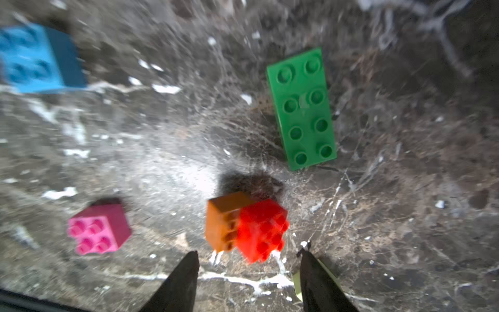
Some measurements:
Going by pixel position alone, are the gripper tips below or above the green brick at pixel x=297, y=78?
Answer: Below.
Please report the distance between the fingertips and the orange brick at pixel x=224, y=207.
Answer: 3.7 centimetres.
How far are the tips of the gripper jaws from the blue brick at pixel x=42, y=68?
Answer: 16.2 centimetres.
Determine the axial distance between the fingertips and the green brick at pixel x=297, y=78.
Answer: 5.1 centimetres.
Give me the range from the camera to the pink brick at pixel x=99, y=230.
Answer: 13.9 centimetres.
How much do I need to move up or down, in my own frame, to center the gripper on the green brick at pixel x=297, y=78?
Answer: 8.2 centimetres up.
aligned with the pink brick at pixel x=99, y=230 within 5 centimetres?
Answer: Nope.
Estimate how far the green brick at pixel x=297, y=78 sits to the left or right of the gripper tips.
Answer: 2.9 centimetres right.
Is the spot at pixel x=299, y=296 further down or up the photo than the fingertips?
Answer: Down.
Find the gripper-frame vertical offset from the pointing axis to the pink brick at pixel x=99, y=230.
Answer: 2.1 centimetres down.
